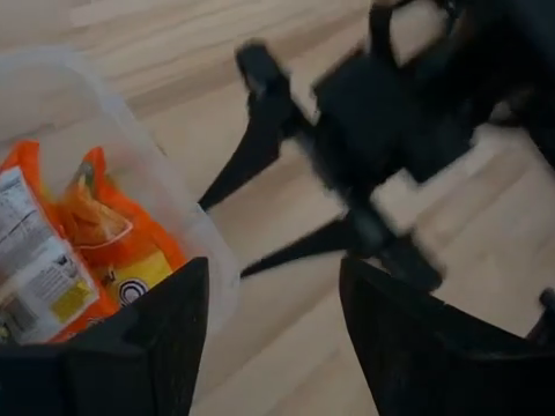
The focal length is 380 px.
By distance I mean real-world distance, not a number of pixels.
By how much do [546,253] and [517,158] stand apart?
0.146 meters

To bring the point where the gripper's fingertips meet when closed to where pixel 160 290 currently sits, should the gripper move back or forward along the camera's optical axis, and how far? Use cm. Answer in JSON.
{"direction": "back", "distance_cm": 3.0}

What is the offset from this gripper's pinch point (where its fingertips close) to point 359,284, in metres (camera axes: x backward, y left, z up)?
(0.018, -0.019, 0.002)

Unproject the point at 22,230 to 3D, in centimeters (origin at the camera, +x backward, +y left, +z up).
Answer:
(-20.8, 15.1, -1.3)

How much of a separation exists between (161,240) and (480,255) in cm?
44.3

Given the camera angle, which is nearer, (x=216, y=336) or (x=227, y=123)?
(x=216, y=336)

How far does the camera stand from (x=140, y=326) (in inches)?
2.48

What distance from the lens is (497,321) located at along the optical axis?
49.7cm

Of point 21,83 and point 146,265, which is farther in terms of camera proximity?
point 21,83

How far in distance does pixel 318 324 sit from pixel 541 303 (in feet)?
1.160

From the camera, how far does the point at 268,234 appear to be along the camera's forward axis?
1.281 ft

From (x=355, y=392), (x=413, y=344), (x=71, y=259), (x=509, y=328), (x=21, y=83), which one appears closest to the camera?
(x=413, y=344)

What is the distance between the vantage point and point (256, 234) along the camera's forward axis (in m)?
0.384

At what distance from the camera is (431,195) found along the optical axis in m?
0.504

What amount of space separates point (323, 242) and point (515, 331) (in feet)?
1.371

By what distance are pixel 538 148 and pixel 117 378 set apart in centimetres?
73.8

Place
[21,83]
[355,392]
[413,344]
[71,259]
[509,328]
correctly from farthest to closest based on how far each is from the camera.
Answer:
[509,328] → [355,392] → [21,83] → [71,259] → [413,344]

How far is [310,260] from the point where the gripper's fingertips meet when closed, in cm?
29.8

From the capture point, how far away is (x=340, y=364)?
0.389 meters

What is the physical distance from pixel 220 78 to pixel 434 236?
32.5 centimetres

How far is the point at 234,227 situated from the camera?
0.376m

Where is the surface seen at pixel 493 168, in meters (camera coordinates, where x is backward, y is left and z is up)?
(-0.573, -0.313, 0.058)

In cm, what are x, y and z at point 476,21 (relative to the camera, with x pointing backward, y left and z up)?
(-18.1, -9.2, 8.6)

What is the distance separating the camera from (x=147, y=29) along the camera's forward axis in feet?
1.279

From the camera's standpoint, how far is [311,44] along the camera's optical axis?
48.5 cm

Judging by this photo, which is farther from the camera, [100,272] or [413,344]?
[100,272]

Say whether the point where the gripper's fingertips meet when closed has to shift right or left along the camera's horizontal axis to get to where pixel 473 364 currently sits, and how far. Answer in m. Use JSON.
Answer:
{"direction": "right", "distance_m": 0.028}
